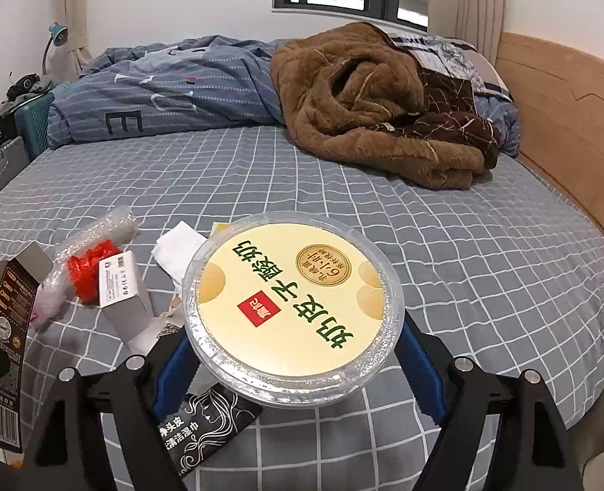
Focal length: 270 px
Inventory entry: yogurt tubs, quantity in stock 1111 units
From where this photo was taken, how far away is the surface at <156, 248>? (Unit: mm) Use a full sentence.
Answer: From the viewpoint of this photo, the surface at <156, 248> is 297 mm away.
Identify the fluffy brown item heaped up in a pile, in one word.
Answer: Blanket
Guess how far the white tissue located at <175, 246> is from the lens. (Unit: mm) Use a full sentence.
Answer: Along the camera's viewing axis, the white tissue located at <175, 246> is 303 mm out.
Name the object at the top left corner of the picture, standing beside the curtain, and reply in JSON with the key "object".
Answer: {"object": "desk lamp"}
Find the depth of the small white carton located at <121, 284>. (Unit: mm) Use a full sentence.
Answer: Seen from the camera, the small white carton located at <121, 284> lies at a depth of 198 mm.
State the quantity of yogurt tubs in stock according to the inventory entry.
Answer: 1111 units
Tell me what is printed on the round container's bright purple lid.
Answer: The lid is pale yellow, with Chinese characters.
